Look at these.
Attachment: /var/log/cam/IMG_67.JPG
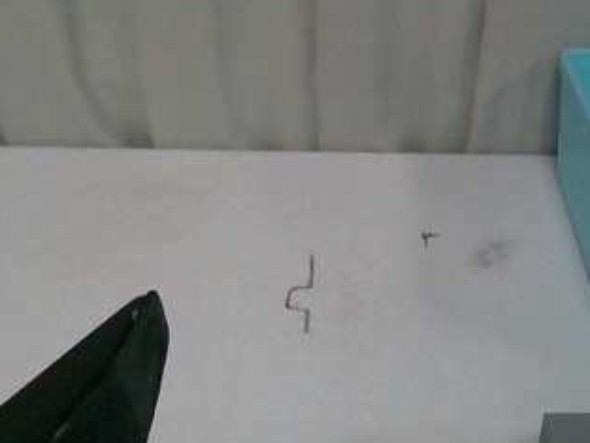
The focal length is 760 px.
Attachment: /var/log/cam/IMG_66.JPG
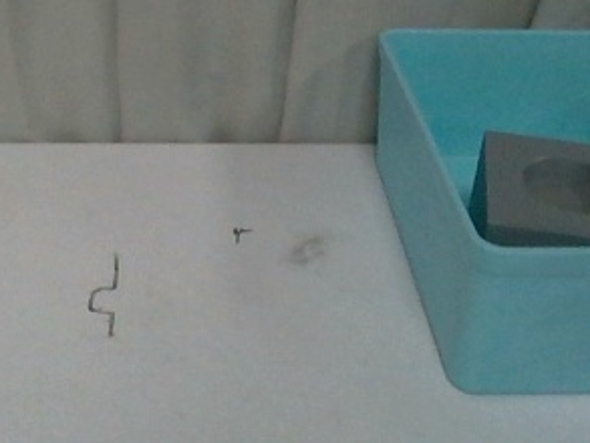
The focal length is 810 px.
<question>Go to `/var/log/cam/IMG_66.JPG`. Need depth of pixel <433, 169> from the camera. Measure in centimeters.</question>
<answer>42.9</answer>
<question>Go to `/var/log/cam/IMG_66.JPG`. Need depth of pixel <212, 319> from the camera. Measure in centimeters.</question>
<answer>46.6</answer>
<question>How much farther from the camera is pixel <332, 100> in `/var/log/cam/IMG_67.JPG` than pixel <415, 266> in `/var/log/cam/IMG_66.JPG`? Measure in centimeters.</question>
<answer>7.9</answer>
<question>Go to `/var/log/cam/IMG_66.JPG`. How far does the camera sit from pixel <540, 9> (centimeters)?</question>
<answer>55.4</answer>
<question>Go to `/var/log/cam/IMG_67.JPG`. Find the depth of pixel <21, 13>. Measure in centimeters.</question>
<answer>54.7</answer>
